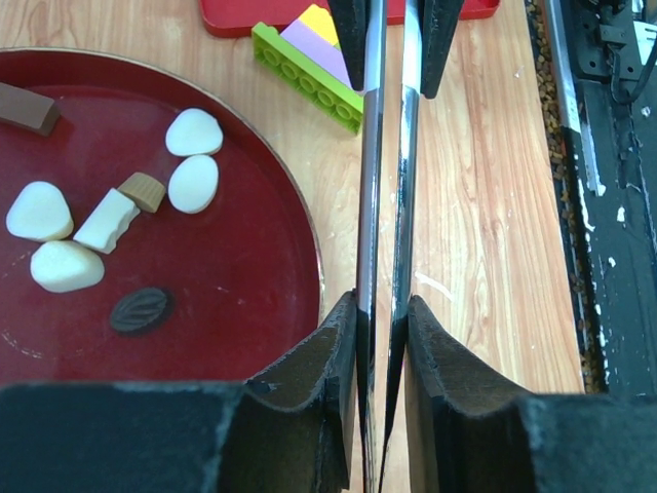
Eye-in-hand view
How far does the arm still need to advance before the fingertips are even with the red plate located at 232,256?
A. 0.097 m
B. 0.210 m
A
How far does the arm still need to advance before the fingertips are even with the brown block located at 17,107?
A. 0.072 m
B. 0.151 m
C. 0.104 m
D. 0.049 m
B
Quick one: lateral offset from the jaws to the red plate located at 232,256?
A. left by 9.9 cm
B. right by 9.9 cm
A
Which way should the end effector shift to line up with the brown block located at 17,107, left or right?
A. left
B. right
A
